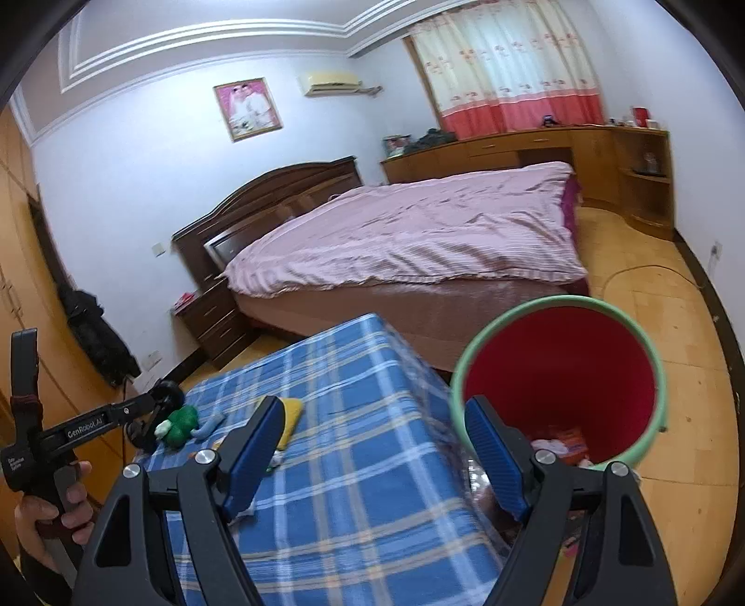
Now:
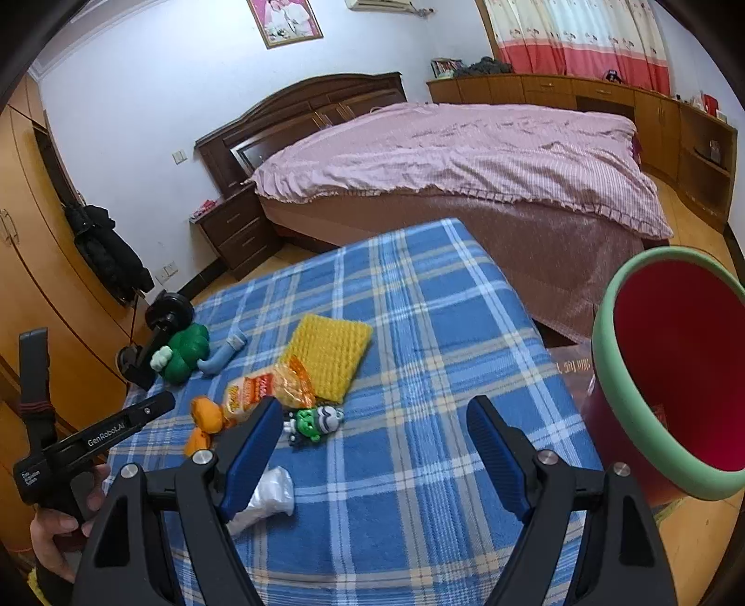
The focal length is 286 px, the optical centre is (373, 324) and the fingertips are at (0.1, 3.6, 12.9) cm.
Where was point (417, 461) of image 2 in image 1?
[325, 477]
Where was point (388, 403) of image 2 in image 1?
[310, 447]
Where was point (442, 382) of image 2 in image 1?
[343, 431]
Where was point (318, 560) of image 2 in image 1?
[268, 542]
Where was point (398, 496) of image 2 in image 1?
[313, 499]
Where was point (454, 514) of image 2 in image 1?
[345, 507]
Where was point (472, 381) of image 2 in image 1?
[361, 429]
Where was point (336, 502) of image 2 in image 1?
[279, 506]
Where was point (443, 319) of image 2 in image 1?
[350, 391]
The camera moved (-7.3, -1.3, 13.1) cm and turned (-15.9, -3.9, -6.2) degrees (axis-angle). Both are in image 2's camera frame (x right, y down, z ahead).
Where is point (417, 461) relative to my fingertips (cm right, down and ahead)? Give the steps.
Match in image 1: (325, 477)
Lens distortion: too large to triangulate
Estimated depth ~ 17.1 cm
Right of the camera ~ 2.9 cm
Down from the camera ~ 9.0 cm
From the fingertips = (right, down, depth) - fingertips = (2.9, 9.0, 17.1) - (0.1, 3.6, 12.9) = (2.8, 5.4, 4.2) cm
Between the fingers? no
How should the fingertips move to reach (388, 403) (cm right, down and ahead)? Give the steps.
Match in image 1: (310, 447)
Lens distortion: too large to triangulate
Estimated depth ~ 20.8 cm
Right of the camera ~ 1.1 cm
Down from the camera ~ 5.9 cm
From the fingertips = (right, down, depth) - fingertips = (1.1, 5.9, 20.8) - (0.1, 3.6, 12.9) = (1.0, 2.3, 7.9) cm
Between the fingers? no
